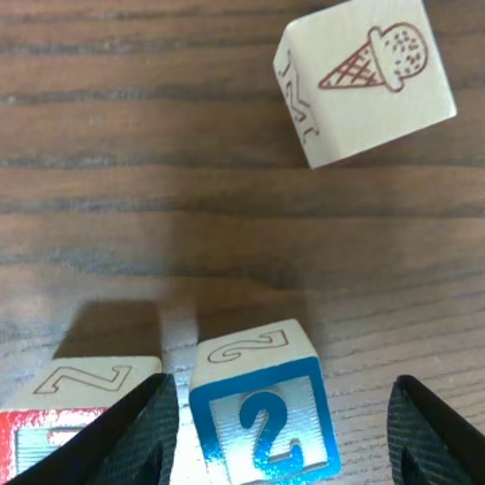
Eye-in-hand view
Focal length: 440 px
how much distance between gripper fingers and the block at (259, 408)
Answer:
The gap is 0.004 m.
